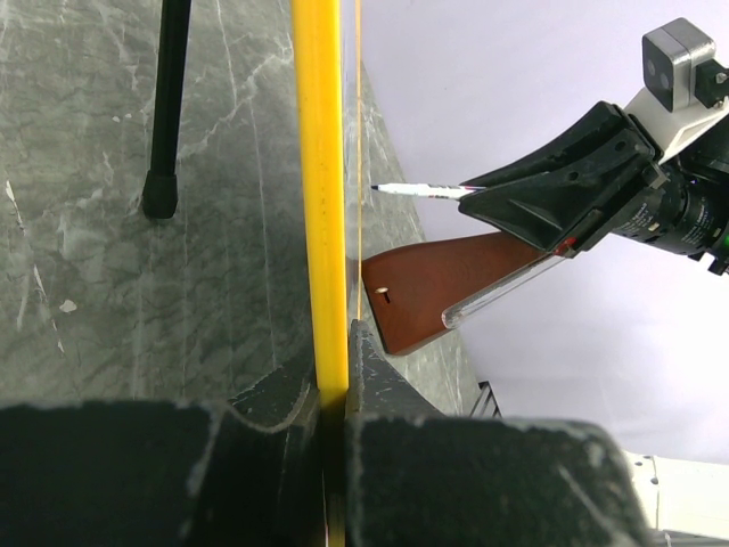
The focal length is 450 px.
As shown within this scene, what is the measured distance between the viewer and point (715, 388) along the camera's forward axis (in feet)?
2.08

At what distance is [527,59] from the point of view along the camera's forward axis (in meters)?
0.68

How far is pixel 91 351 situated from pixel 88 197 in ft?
0.27

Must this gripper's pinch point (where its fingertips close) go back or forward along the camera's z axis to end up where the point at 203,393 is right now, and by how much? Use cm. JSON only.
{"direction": "forward", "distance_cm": 10.2}

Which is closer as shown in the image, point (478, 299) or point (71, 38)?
point (71, 38)

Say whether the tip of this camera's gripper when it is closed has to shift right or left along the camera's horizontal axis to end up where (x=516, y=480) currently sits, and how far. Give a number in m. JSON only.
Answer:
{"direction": "right", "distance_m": 0.017}

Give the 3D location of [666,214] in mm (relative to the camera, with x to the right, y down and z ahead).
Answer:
(227, -46, 329)

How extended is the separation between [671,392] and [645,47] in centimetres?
56.2

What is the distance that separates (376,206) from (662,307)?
0.45m

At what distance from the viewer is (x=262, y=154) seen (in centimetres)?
38.5

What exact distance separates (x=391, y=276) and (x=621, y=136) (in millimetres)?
240

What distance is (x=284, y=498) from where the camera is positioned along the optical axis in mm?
58

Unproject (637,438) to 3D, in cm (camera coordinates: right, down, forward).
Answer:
(42.3, 25.0, 68.1)

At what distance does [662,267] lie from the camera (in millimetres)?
642

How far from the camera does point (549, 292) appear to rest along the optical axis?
27.88 inches

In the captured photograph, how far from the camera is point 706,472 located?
15.79 inches

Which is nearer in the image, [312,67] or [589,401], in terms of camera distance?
[312,67]

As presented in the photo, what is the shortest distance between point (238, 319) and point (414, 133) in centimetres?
57.2

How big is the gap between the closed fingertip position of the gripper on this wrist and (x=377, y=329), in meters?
0.32

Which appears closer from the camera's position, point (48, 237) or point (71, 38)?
point (48, 237)

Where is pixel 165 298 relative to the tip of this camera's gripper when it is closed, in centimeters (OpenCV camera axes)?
(-10.5, -0.5, 10.1)

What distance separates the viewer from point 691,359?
64.0cm

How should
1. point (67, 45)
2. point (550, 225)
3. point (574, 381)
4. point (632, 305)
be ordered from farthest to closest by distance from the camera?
point (574, 381) → point (632, 305) → point (550, 225) → point (67, 45)

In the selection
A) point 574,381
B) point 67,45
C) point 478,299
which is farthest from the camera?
point 574,381

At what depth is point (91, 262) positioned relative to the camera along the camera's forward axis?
218mm

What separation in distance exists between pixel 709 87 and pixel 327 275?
301 mm

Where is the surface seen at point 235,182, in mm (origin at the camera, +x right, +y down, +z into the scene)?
(-97, -71, 339)
